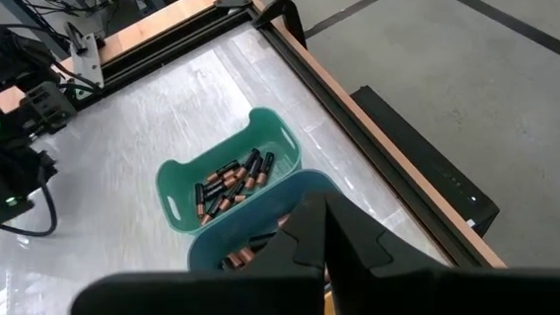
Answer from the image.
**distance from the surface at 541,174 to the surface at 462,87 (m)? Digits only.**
0.486

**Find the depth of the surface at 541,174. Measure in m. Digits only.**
1.121

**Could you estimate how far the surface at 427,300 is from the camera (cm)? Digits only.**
3.9

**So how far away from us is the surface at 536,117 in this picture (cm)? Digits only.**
123.7

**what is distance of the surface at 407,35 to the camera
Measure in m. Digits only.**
1.653

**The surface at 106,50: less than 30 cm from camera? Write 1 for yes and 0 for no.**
0

